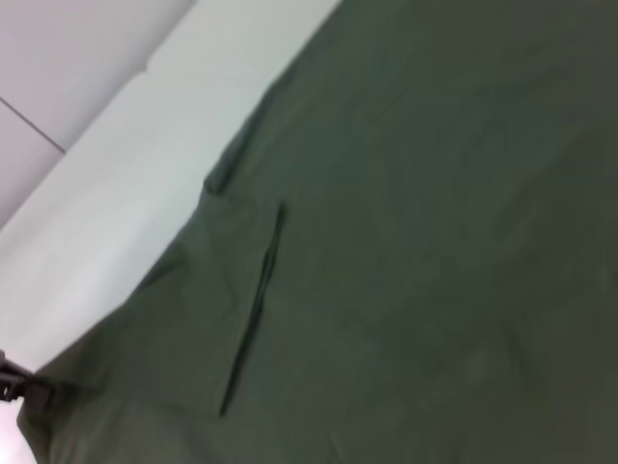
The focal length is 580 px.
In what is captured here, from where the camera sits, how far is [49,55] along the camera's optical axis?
2.555ft

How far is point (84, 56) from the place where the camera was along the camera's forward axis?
81.0 centimetres

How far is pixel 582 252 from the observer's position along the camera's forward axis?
1.104ft

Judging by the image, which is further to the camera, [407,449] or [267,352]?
[267,352]

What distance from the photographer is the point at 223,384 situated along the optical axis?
418 millimetres

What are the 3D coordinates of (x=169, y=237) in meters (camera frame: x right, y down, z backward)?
(-0.140, 0.003, -0.566)

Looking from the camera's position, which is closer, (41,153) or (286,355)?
(286,355)

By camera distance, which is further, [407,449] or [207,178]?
[207,178]

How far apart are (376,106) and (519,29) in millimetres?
130

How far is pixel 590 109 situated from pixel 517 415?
21.1 centimetres

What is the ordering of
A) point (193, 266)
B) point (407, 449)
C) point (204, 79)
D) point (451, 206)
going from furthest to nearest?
point (204, 79) > point (193, 266) > point (451, 206) > point (407, 449)

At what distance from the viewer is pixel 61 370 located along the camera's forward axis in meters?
0.51

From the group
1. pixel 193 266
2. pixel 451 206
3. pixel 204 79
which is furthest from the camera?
pixel 204 79

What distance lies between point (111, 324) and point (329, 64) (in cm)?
32.6

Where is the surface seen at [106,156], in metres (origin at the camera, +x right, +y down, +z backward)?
(-0.260, -0.098, -0.739)

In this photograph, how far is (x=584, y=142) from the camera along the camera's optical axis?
378mm

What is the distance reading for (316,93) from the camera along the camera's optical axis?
575 mm

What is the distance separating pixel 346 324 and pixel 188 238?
8.06 inches

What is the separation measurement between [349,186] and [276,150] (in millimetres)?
111

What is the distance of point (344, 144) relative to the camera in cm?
50.6

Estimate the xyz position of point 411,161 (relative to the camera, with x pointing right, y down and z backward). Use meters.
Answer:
(0.075, -0.055, -0.450)

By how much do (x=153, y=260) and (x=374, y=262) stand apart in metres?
0.24

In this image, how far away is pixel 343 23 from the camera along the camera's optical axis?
0.63 m
